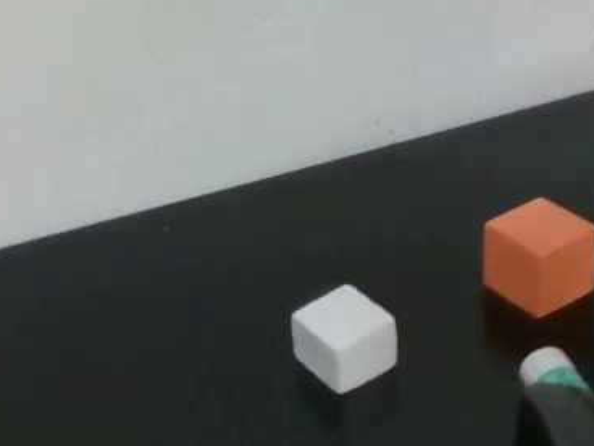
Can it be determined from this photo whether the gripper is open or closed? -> No, it cannot be determined.
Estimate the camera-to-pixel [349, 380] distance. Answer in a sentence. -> Pixel [349, 380] sits about 45.4 cm away.
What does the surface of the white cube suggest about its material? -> The cube appears to be made of foam or a similar matte material, although this cannot be confirmed from the photo alone.
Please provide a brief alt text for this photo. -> Two cubes on a dark surface
